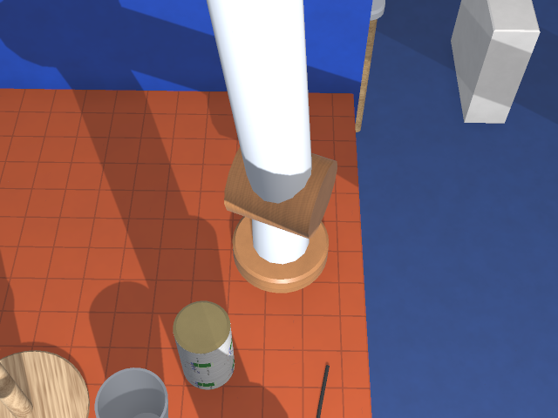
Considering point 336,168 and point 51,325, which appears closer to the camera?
point 336,168

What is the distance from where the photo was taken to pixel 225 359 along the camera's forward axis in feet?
2.92

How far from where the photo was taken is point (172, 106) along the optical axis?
1.21m

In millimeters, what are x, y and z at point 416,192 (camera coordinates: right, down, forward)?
(384, -45, 2103)

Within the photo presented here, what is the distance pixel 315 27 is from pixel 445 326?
3.337 feet

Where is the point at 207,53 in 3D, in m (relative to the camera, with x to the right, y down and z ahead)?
(-0.111, -0.239, 1.155)

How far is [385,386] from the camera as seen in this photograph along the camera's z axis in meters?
1.79

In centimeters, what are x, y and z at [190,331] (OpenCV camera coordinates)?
(-10.1, 13.9, 85.5)

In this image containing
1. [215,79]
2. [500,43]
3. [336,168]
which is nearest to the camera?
[336,168]

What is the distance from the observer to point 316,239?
1026 mm

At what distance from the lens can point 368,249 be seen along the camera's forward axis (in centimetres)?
199.9

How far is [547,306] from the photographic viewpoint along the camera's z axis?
1.91 meters

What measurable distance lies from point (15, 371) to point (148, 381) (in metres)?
0.20

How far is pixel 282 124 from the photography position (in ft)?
2.35

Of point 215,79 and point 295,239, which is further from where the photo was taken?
point 215,79

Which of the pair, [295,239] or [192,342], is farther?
[295,239]

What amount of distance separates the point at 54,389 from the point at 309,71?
0.60 m

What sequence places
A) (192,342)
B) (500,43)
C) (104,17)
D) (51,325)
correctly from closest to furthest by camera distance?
(192,342) < (51,325) < (104,17) < (500,43)

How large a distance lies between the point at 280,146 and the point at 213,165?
0.40 metres

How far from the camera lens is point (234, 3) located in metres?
0.56

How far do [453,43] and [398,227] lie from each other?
71.7 centimetres

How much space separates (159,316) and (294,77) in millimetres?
460

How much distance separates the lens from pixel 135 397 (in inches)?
34.98
